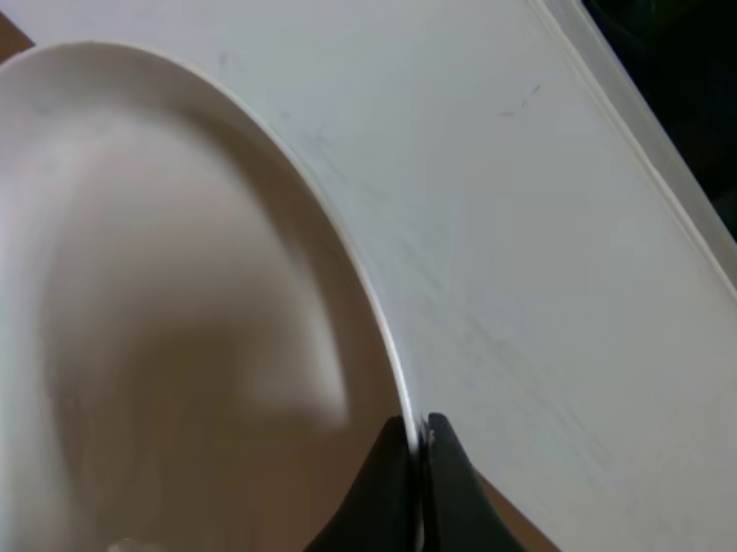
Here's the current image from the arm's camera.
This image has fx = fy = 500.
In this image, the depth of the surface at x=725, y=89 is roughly 346 mm.
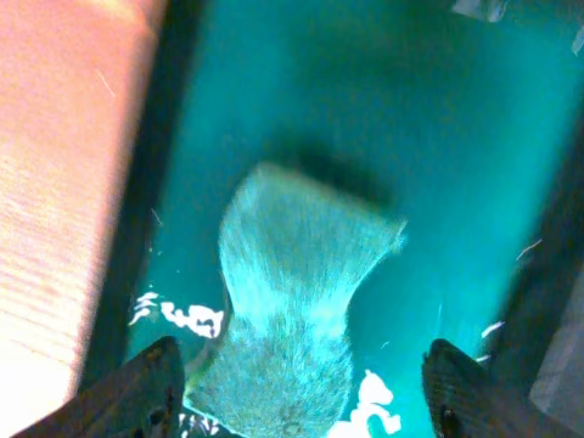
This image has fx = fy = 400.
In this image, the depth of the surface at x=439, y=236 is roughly 186 mm.
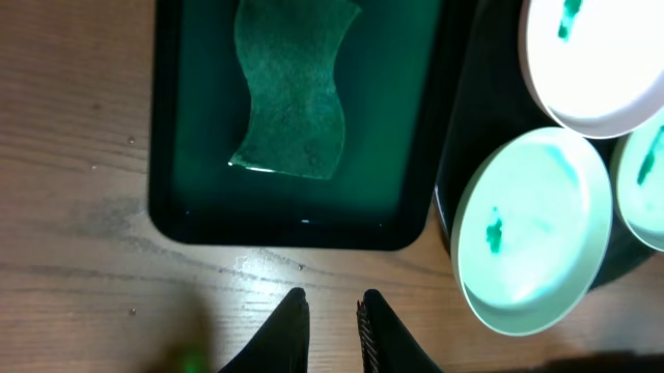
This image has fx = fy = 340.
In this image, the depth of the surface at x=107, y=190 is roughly 223 mm.
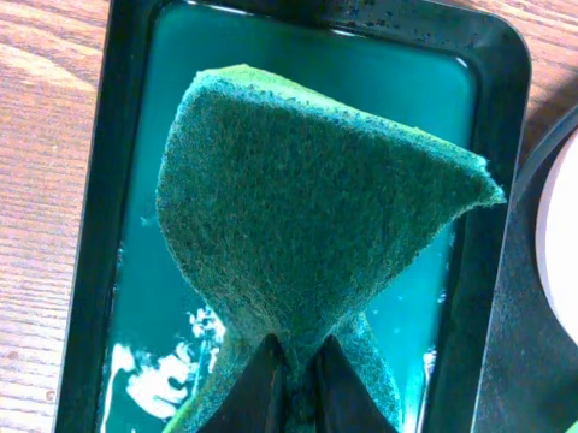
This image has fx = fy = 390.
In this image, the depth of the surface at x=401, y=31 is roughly 199 mm.
